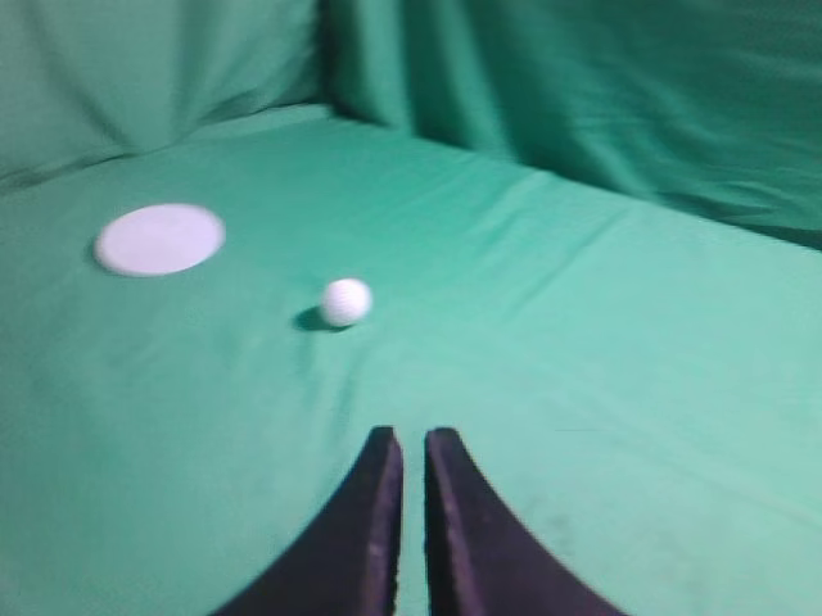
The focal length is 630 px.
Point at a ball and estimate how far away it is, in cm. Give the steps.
Location: (343, 302)
Edge pixels: (320, 302), (371, 302)
Span in pixels = 371 − 320 = 51 px
Actual span ≈ 4.4 cm
Distance = focal length × actual span ÷ span in pixels = 630 × 4.4 ÷ 51 = 54.4 cm
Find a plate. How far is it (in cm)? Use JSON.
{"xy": [159, 240], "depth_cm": 67.4}
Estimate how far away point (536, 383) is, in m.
0.492
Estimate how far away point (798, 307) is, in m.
0.557
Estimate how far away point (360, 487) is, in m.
0.091
